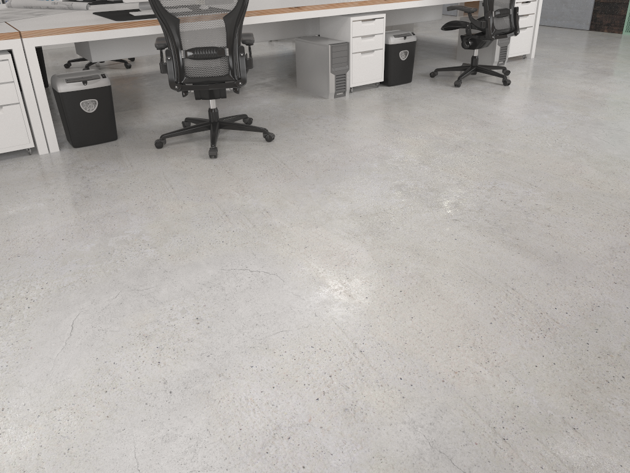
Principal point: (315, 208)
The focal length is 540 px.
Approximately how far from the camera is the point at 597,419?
150 centimetres

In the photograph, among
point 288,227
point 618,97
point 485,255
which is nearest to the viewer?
point 485,255

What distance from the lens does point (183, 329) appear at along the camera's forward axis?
1.89 meters

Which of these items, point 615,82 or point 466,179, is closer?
point 466,179

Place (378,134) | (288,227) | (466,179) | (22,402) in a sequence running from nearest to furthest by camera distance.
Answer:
(22,402) → (288,227) → (466,179) → (378,134)

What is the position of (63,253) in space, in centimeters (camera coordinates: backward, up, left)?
(-240, -20, 110)

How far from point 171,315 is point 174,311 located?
0.02m

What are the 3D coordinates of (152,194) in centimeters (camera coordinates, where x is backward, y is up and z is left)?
(-295, 8, 88)

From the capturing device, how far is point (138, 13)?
386 cm

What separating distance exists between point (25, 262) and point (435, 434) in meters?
1.82

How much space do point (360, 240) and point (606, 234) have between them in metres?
1.10

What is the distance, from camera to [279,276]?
2187 millimetres

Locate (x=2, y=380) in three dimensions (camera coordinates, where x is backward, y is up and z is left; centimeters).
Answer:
(-169, -53, 97)

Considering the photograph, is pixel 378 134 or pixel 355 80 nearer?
pixel 378 134

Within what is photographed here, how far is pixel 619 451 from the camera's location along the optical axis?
1406 millimetres

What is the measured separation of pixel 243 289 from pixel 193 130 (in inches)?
72.8

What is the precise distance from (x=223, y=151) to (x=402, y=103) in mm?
1713

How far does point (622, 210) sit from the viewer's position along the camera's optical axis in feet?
8.70

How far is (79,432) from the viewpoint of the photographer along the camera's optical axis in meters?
1.50

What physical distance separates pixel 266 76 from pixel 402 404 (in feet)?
14.8

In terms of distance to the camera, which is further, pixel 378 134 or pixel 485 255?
pixel 378 134

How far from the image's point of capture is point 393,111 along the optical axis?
14.2 feet

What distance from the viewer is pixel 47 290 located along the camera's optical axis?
2.13 m
